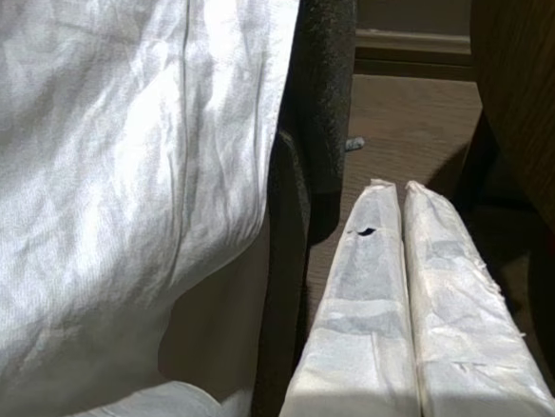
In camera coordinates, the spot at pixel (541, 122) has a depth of 0.285 m.
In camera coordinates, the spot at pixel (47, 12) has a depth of 0.170 m.
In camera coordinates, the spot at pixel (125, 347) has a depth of 0.201 m.
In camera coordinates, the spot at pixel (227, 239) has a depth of 0.212 m.
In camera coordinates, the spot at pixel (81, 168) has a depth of 0.173 m.
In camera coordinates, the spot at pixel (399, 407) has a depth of 0.077 m.
